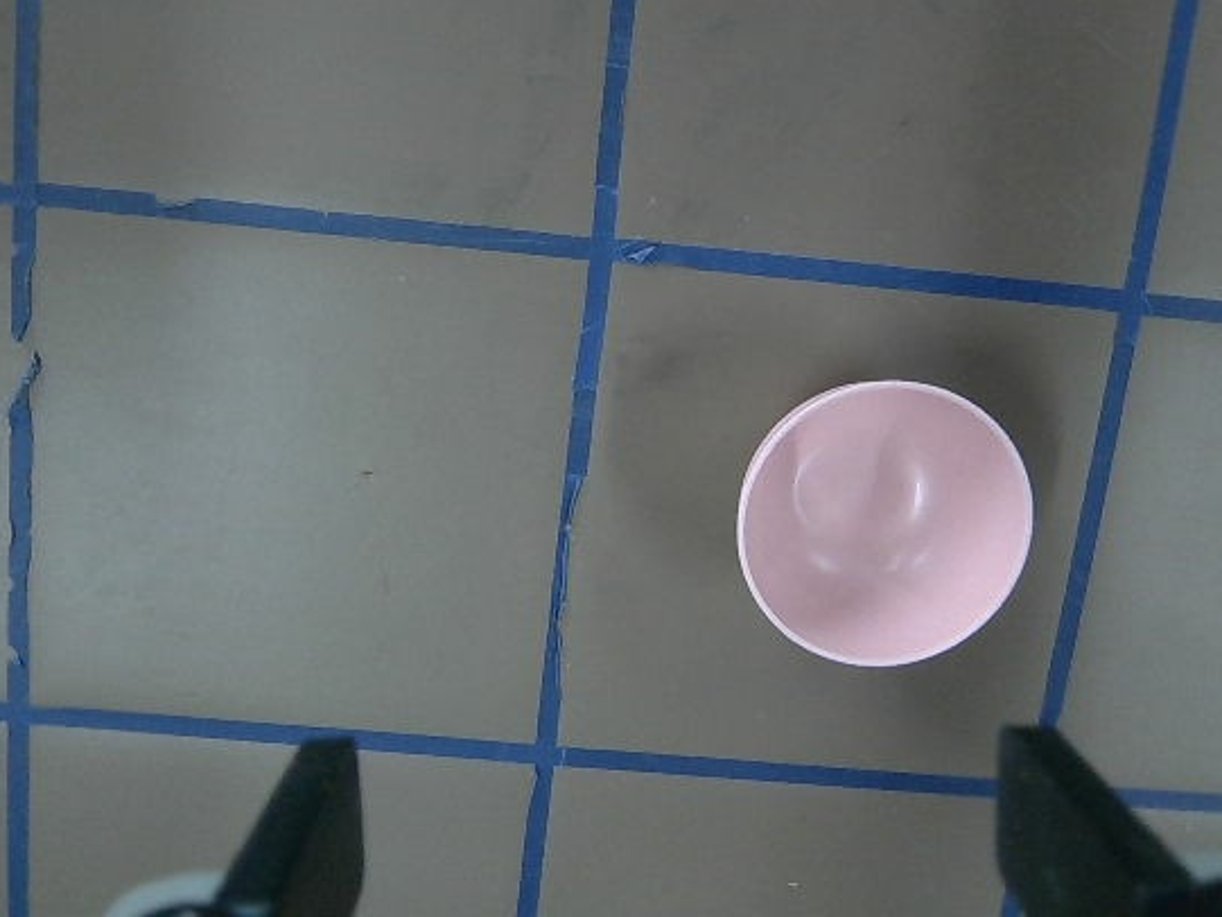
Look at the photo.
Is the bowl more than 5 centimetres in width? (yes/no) Yes.
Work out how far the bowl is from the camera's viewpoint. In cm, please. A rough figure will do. 47 centimetres.
